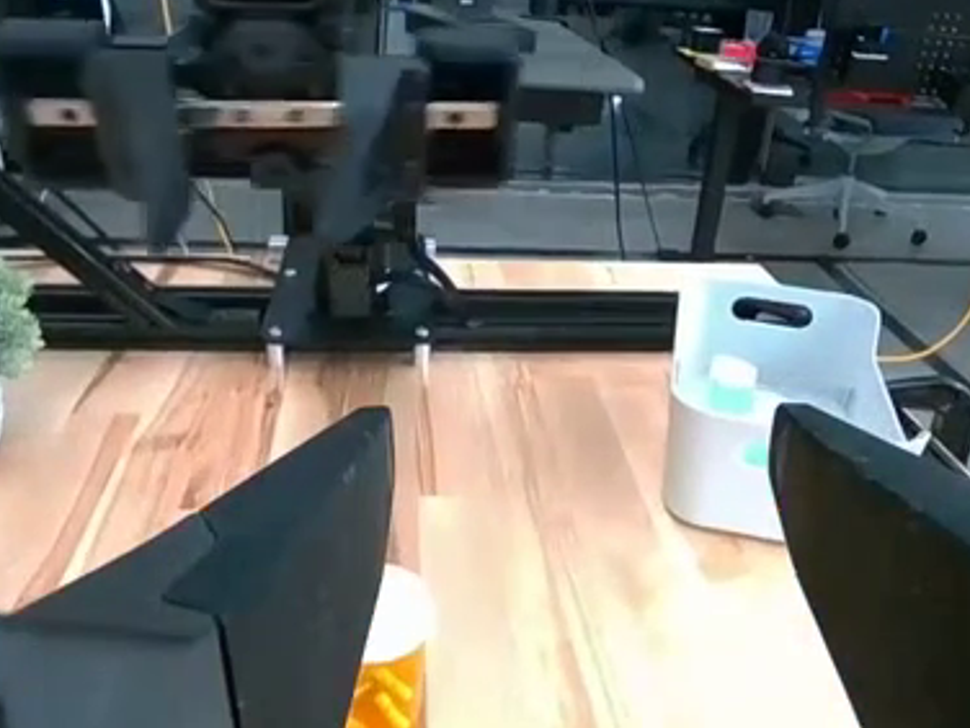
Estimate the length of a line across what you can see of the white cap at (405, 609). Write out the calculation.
Actual size: about 3.6 cm
Endpoints: (393, 660), (415, 574)
Size in the image = sqrt((415 - 393)^2 + (660 - 574)^2) = 89 px
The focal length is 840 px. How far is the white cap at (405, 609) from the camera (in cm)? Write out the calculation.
Depth = focal length * actual size / size in the image = 840 * 3.6 / 89 = 34.0 cm
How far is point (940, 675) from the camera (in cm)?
7.1
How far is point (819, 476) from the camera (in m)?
0.09
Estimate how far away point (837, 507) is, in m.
0.09
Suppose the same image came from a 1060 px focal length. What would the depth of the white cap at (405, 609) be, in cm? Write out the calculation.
Depth = focal length * actual size / size in the image = 1060 * 3.6 / 89 = 42.9 cm
